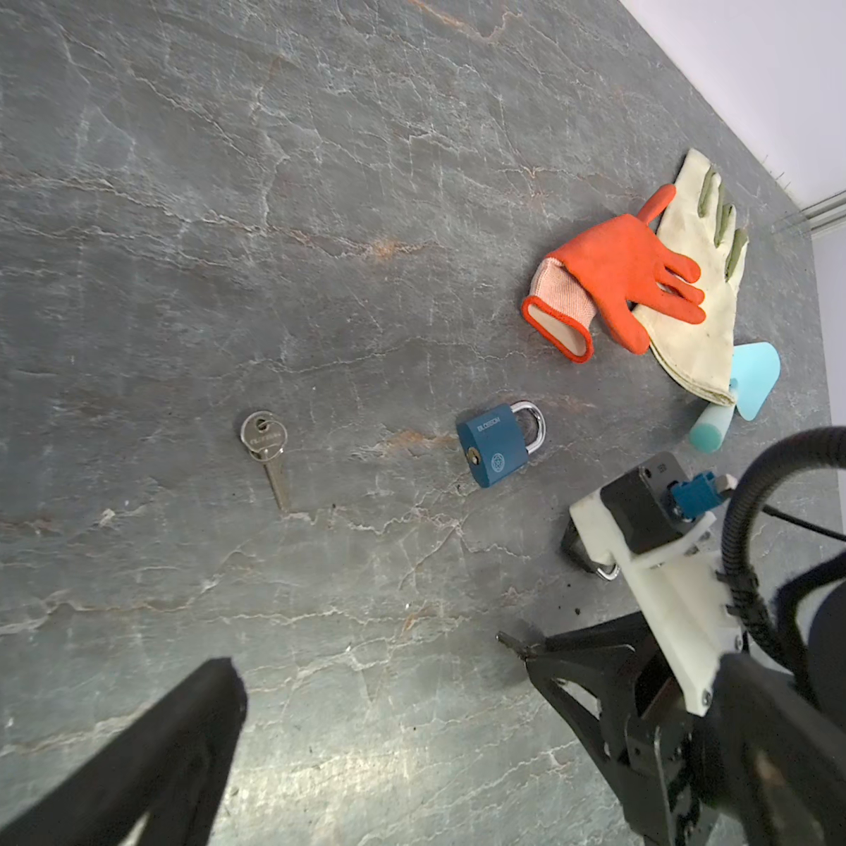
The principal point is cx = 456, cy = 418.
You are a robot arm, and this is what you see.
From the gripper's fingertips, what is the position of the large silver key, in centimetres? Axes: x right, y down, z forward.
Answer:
(-9.0, -4.4, 11.9)
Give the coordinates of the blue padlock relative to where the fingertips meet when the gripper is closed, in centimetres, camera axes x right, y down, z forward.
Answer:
(1.6, -3.6, 17.9)
